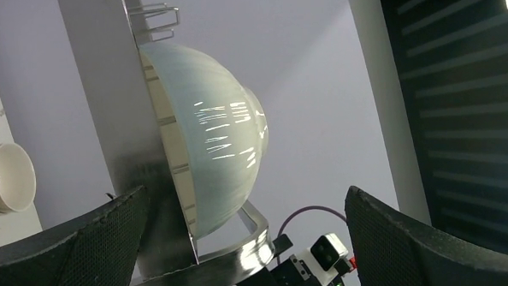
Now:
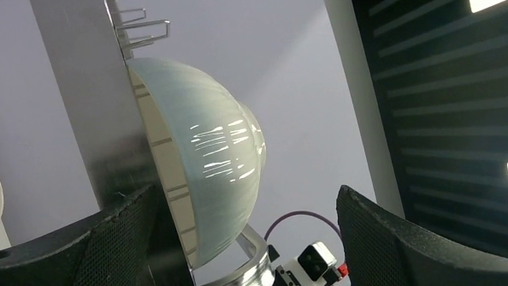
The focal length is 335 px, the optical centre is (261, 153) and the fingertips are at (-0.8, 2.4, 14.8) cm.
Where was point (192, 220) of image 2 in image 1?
[193, 193]
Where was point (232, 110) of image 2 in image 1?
[234, 92]
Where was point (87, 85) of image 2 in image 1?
[103, 67]
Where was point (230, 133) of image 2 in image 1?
[232, 112]
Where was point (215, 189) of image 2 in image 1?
[215, 163]
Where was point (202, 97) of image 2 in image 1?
[206, 77]
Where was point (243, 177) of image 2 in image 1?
[242, 153]
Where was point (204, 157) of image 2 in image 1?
[205, 132]
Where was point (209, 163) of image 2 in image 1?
[209, 138]
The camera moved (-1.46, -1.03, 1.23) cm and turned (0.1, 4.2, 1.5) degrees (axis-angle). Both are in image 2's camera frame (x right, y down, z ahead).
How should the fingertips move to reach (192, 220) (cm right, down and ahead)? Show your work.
Match in image 1: (193, 193)
Lens distortion: small
Without the rotation = (193, 193) rotated by (-0.1, -4.2, -1.5) degrees = (168, 196)
Shift in x = 168 − 192 = -24 px
Pixels from centre = 168 − 261 = -93 px
Depth = (focal length × move right − pixels from centre × move ahead) / shift = (335 × (-1.46) − (-93) × 1.23) / (-24) = (-489.1 − (-114.39)) / (-24) = -374.71 / (-24) = 15.6 cm
Right of the camera = (x − centre x) × depth / focal length = (192 − 261) × 15.6 / 335 = -3.2 cm
Down from the camera = (y − centre y) × depth / focal length = (220 − 153) × 15.6 / 335 = 3.1 cm
Offset = (right, down, depth) − fingertips = (-3.2, 3.1, 15.6) − (-0.8, 2.4, 14.8) = (-2.4, 0.7, 0.8) cm
Would closing now pinch that exact spot? maybe
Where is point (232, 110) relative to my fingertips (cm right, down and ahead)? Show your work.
Match in image 1: (234, 92)
Lens distortion: small
Without the rotation = (234, 92) rotated by (-0.1, -4.2, -1.5) degrees = (208, 93)
Shift in x = 208 − 232 = -24 px
Pixels from centre = 208 − 261 = -53 px
Depth = (focal length × move right − pixels from centre × move ahead) / shift = (335 × (-1.46) − (-53) × 1.23) / (-24) = (-489.1 − (-65.19)) / (-24) = -423.91 / (-24) = 17.7 cm
Right of the camera = (x − centre x) × depth / focal length = (232 − 261) × 17.7 / 335 = -1.5 cm
Down from the camera = (y − centre y) × depth / focal length = (110 − 153) × 17.7 / 335 = -2.3 cm
Offset = (right, down, depth) − fingertips = (-1.5, -2.3, 17.7) − (-0.8, 2.4, 14.8) = (-0.7, -4.7, 2.9) cm
Would closing now pinch that exact spot? no
